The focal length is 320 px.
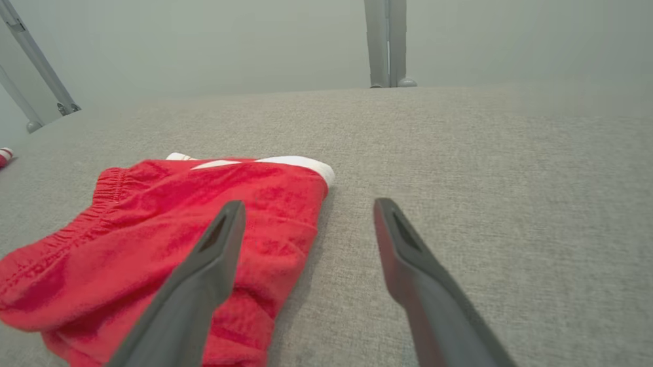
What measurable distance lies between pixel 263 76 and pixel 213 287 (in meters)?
0.719

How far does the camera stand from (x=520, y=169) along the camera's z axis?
0.228 meters

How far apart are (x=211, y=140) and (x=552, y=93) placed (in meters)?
0.331

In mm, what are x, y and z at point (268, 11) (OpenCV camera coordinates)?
(-117, -346, 637)

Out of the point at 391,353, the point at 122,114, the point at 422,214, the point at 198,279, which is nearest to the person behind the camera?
the point at 198,279

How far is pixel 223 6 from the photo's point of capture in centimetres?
65.2

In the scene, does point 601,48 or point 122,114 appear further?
point 601,48

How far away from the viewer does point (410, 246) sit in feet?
0.291

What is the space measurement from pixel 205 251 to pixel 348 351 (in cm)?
10.2

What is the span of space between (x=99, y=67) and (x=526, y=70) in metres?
1.034

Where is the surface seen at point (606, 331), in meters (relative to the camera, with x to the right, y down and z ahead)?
(0.121, 0.064, 0.146)

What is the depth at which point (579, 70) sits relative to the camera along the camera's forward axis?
0.578 meters

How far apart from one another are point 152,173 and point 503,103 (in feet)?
1.003

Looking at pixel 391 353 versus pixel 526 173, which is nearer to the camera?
pixel 391 353

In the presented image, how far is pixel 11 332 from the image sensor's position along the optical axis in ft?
0.617

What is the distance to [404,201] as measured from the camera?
0.713 ft

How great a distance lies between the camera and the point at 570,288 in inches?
6.39

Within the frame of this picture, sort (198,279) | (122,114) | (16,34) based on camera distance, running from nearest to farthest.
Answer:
(198,279)
(122,114)
(16,34)

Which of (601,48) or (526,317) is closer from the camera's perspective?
(526,317)

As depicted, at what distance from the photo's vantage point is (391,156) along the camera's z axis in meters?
0.257

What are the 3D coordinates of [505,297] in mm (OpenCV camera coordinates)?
(86, 55, 163)

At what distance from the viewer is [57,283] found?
148 millimetres

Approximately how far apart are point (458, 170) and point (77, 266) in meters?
0.238
